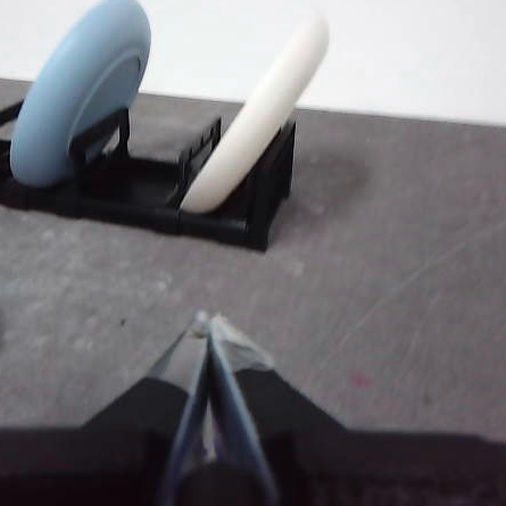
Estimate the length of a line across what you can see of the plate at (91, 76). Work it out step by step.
Physical size ~ 17.8 cm
Edges: (16, 177), (142, 11)
Apparent size = sqrt((142 - 16)**2 + (177 - 11)**2) = 208 px
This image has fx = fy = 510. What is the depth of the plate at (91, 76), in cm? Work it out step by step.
Distance = focal length * physical size / apparent size = 510 * 17.8 / 208 = 43.6 cm
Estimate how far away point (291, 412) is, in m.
0.085
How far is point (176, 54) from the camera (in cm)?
77.9
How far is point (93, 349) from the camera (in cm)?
33.2
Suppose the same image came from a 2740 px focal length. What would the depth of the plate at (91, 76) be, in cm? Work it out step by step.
Distance = focal length * physical size / apparent size = 2740 * 17.8 / 208 = 234.5 cm
